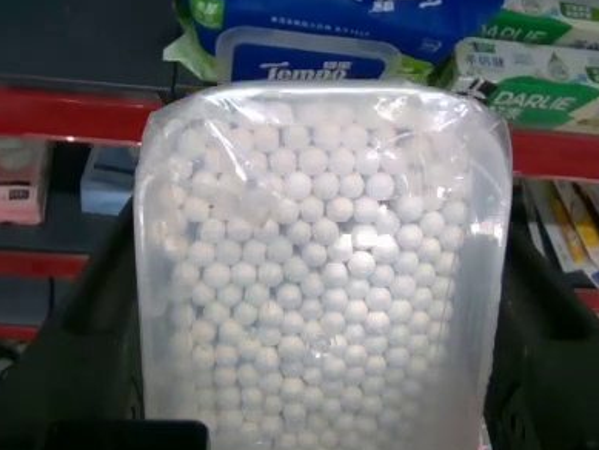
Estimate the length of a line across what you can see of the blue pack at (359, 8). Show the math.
Physical size ~ 18.6 cm
Edge pixels: (179, 8), (499, 8)
Apparent size = 499 - 179 = 320 px
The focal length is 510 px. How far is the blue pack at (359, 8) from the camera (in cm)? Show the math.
Depth = focal length * physical size / apparent size = 510 * 18.6 / 320 = 29.6 cm
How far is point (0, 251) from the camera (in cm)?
72.6
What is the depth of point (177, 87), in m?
0.368
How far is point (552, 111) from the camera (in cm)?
37.3
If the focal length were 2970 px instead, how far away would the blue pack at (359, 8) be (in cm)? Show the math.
Depth = focal length * physical size / apparent size = 2970 * 18.6 / 320 = 172.6 cm
